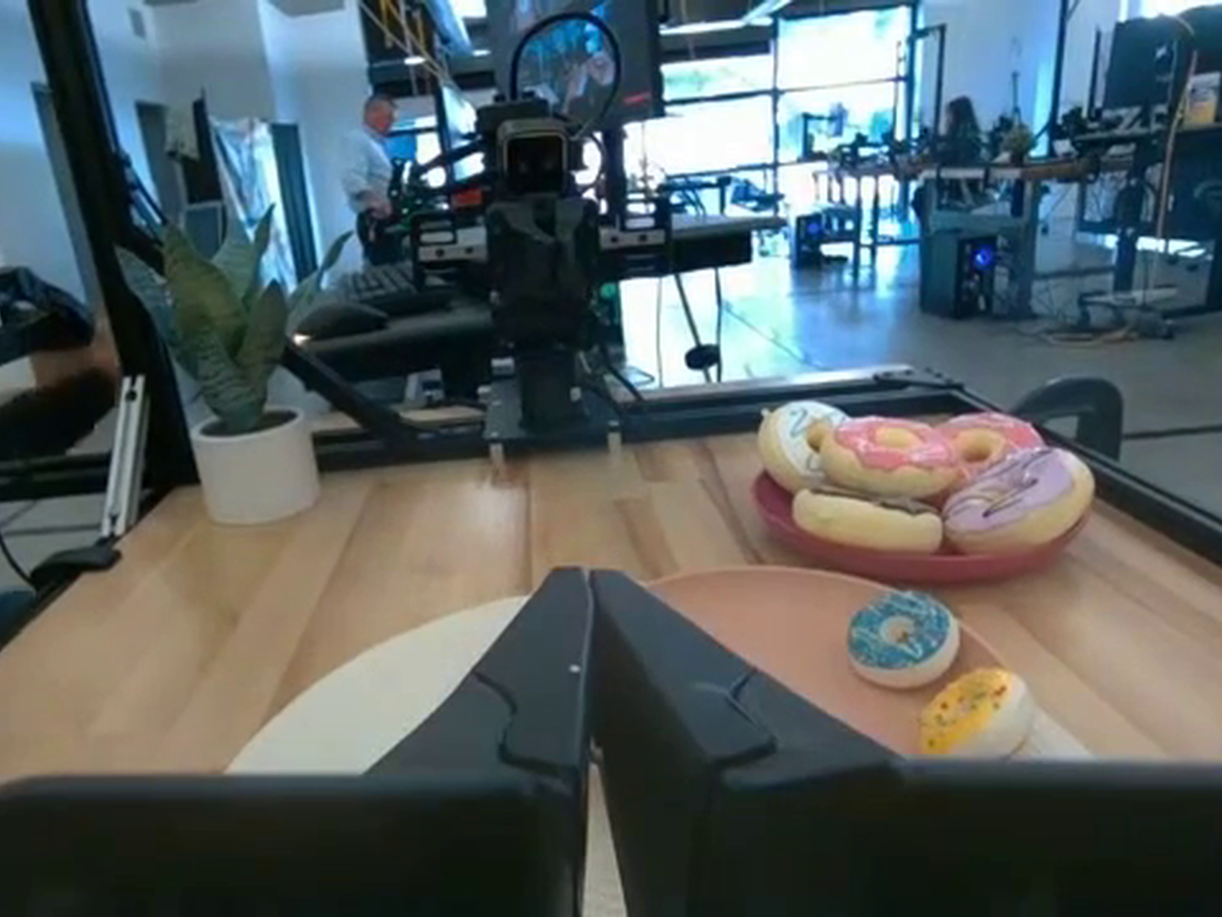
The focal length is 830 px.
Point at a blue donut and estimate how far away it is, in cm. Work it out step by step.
Location: (905, 625)
Endpoints: (849, 630), (950, 630)
Size in the image = 950 - 849 = 101 px
True size ~ 4.3 cm
Depth = focal length * true size / size in the image = 830 * 4.3 / 101 = 35.3 cm
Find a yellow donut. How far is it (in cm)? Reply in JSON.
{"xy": [976, 717], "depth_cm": 30.2}
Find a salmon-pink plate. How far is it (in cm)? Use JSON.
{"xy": [943, 569], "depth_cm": 45.2}
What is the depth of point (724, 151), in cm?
437.3
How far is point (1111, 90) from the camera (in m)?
3.859
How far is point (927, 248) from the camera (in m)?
4.404
